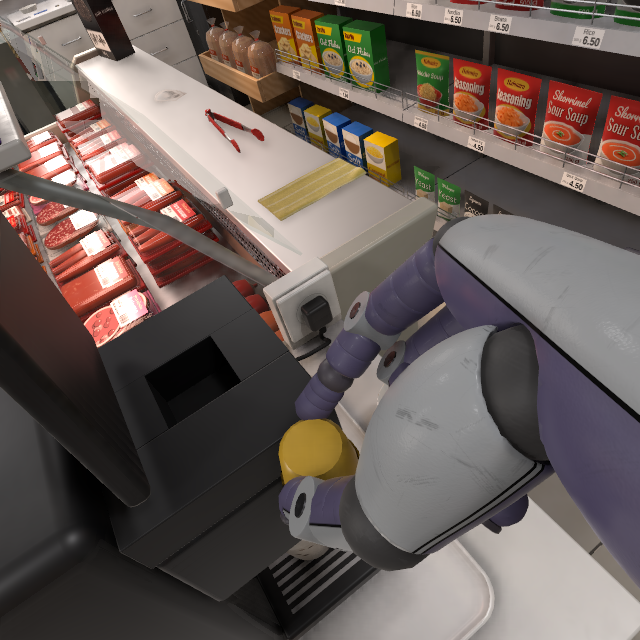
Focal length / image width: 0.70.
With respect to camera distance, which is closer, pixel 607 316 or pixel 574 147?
pixel 607 316

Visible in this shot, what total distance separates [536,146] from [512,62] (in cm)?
56.7

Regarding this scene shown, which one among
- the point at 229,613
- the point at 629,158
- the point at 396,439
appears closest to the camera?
the point at 396,439

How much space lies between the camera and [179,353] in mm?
270

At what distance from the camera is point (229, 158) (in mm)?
1073

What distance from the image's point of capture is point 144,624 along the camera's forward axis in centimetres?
24.4

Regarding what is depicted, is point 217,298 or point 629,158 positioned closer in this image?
point 217,298

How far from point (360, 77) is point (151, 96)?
30.81 inches

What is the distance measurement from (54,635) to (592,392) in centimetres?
25.1

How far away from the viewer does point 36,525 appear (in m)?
0.192

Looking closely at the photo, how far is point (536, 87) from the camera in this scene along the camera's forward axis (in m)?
1.203

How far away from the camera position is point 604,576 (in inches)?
16.20

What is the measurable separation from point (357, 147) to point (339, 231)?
137.9 centimetres

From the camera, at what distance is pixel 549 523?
0.449 metres

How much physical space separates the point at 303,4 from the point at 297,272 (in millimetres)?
2161

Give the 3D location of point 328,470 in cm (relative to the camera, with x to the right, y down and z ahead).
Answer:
(0.3, 5.7, 17.2)

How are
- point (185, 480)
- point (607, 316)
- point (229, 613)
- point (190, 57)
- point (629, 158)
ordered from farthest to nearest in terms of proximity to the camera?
1. point (190, 57)
2. point (629, 158)
3. point (229, 613)
4. point (185, 480)
5. point (607, 316)

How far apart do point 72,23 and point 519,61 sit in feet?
9.004

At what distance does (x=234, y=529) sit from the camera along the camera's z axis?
24.1cm

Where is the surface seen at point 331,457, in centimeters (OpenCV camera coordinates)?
(0.4, 5.3, 17.5)

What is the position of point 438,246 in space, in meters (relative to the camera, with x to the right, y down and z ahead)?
(0.033, -0.020, 0.126)

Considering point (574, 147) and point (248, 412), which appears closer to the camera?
point (248, 412)

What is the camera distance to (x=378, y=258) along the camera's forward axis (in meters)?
0.739
